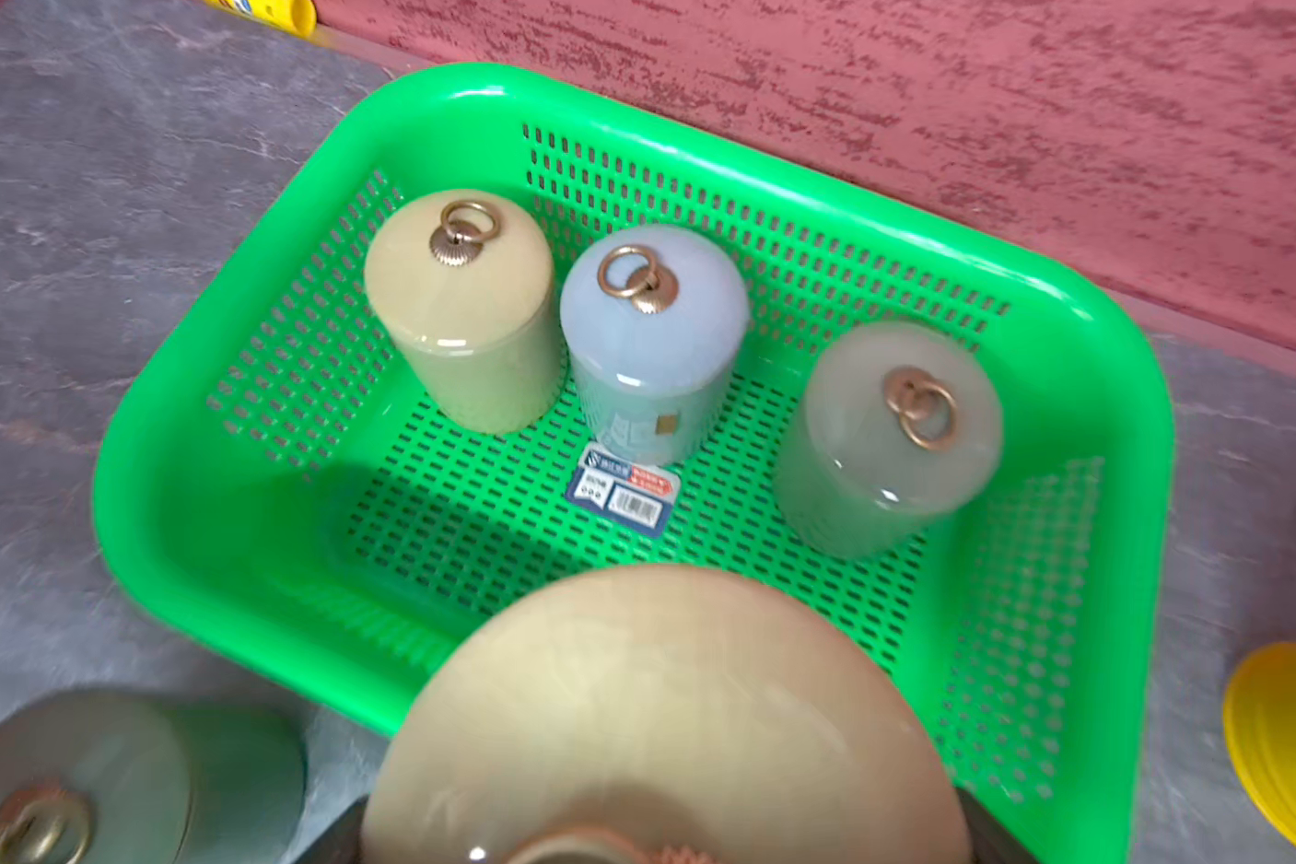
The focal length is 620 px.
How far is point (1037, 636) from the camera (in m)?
0.242
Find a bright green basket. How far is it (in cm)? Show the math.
Position in the image: (161, 510)
Endpoints: (174, 329), (1158, 583)
Size in the image = √((1158 - 174)² + (583 - 329)²) = 1016 px
Actual size ≈ 37.9 cm
Distance from the camera = focal length × actual size / size in the image = 620 × 37.9 / 1016 = 23.1 cm
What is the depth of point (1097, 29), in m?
0.296
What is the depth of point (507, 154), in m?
0.319
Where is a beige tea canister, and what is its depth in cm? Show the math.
Position in the image: (670, 720)
Endpoints: (371, 803), (961, 803)
Size in the image = 961 - 371 = 590 px
Actual size ≈ 7.6 cm
Distance from the camera = focal length × actual size / size in the image = 620 × 7.6 / 590 = 8.0 cm
